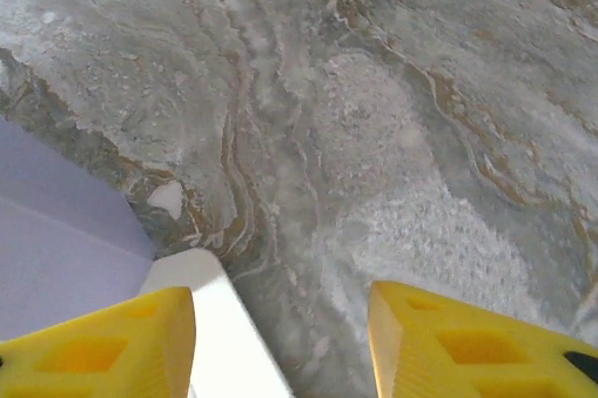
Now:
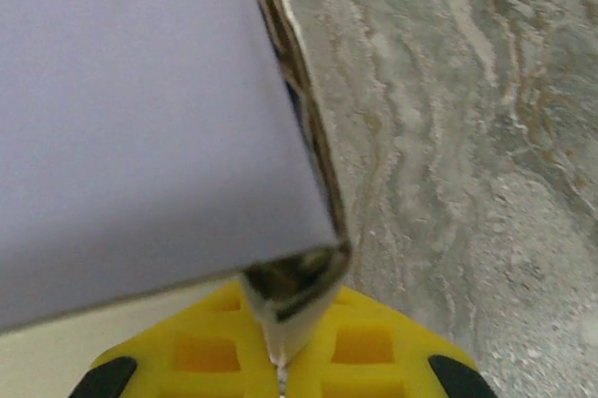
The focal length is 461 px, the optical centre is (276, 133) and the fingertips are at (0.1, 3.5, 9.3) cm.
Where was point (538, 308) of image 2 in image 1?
[367, 137]
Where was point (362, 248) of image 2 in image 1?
[236, 141]
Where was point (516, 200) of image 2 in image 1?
[344, 71]
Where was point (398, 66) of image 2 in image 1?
[247, 12]
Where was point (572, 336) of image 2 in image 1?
[393, 146]
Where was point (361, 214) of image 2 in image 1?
[233, 120]
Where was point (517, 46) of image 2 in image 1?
out of view
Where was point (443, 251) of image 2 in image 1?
[294, 123]
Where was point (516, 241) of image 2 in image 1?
[346, 98]
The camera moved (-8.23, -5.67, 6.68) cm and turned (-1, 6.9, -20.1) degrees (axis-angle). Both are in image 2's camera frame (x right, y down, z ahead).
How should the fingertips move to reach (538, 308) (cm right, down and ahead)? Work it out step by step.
In image 1: (367, 137)
Lens distortion: small
With the camera's turn undone = (367, 137) rotated by (1, -6.9, 20.1) degrees = (306, 150)
Parallax in x = 306 - 538 = -232 px
Pixels from centre = 306 - 276 = 30 px
Depth = (focal length * move right - pixels from centre * move ahead) / parallax = (461 * (-8.23) - 30 * 6.68) / (-232) = (-3794.03 - 200.4) / (-232) = -3994.43 / (-232) = 17.2 cm
Right of the camera = (x - centre x) * depth / focal length = (538 - 276) * 17.2 / 461 = 9.8 cm
Down from the camera = (y - centre y) * depth / focal length = (308 - 133) * 17.2 / 461 = 6.5 cm
From the fingertips = (right, down, depth) - fingertips = (9.8, 6.5, 17.2) - (0.1, 3.5, 9.3) = (9.7, 3.0, 7.9) cm
Would closing now pinch that exact spot? no
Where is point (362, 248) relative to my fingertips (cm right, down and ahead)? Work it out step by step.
In image 1: (236, 141)
Lens distortion: small
With the camera's turn undone = (236, 141) rotated by (1, -6.9, 20.1) degrees = (181, 109)
Parallax in x = 181 - 362 = -181 px
Pixels from centre = 181 - 276 = -95 px
Depth = (focal length * move right - pixels from centre * move ahead) / parallax = (461 * (-8.23) - (-95) * 6.68) / (-181) = (-3794.03 - (-634.6)) / (-181) = -3159.43 / (-181) = 17.5 cm
Right of the camera = (x - centre x) * depth / focal length = (362 - 276) * 17.5 / 461 = 3.3 cm
Down from the camera = (y - centre y) * depth / focal length = (248 - 133) * 17.5 / 461 = 4.4 cm
From the fingertips = (right, down, depth) - fingertips = (3.3, 4.4, 17.5) - (0.1, 3.5, 9.3) = (3.2, 0.9, 8.2) cm
Would closing now pinch that exact spot? no
